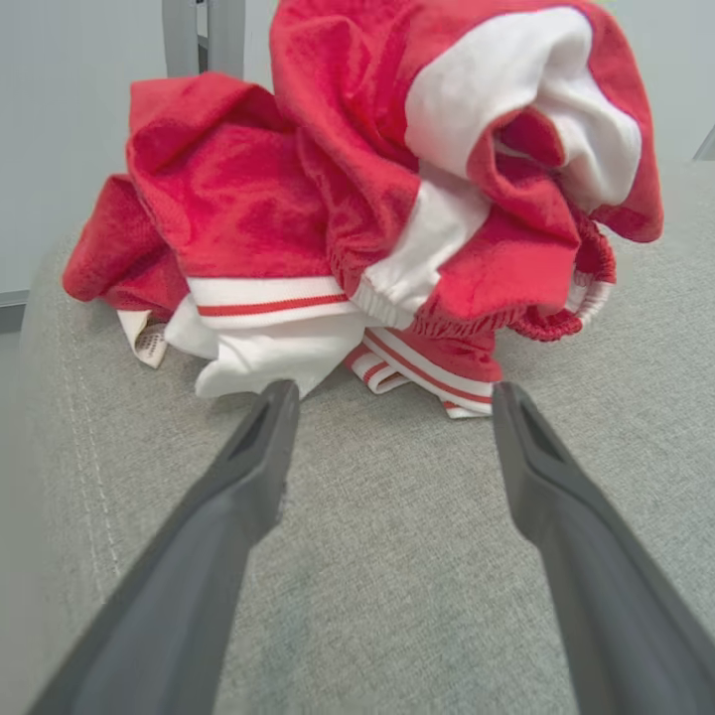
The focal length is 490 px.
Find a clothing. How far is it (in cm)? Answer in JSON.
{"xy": [375, 207], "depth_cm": 14.3}
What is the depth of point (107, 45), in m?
0.459
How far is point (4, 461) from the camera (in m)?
0.511
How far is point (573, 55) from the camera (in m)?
0.129
